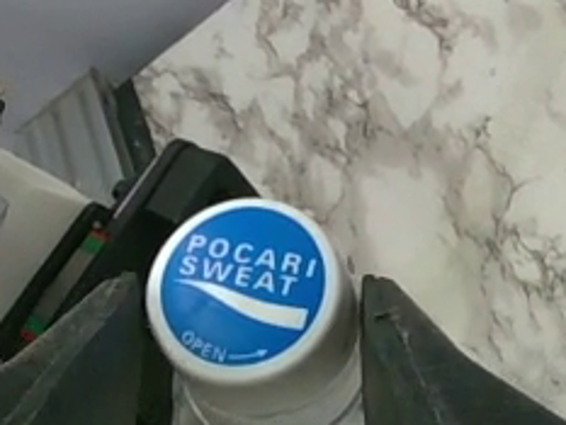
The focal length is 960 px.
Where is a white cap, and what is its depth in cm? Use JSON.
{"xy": [253, 307], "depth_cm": 13.6}
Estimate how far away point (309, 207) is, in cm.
63.0
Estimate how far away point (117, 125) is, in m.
0.782
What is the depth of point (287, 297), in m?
0.136
